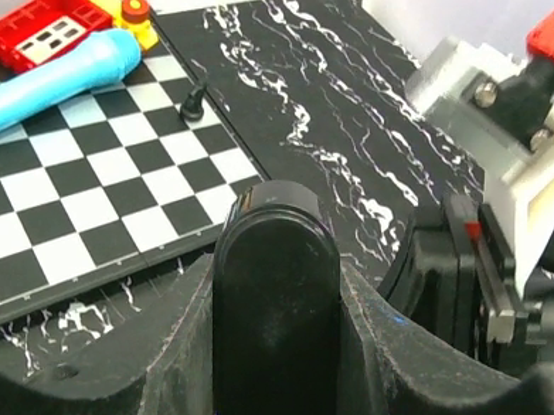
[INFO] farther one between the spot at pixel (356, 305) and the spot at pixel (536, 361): The spot at pixel (536, 361)
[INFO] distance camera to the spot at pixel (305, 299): 11.5cm
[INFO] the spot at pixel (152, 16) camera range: 63.0cm
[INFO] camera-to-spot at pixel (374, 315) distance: 10.2cm
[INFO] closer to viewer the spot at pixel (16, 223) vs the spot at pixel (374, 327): The spot at pixel (374, 327)
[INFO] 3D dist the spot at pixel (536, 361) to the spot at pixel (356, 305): 8.0cm
